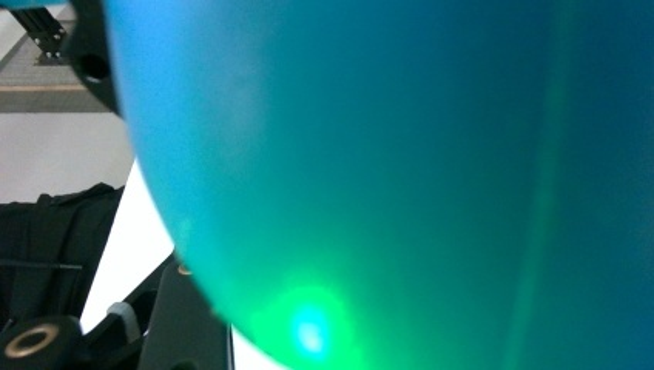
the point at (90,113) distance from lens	1.206 m
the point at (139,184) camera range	0.248 m
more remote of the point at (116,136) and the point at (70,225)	the point at (116,136)
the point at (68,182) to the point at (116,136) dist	0.207 m
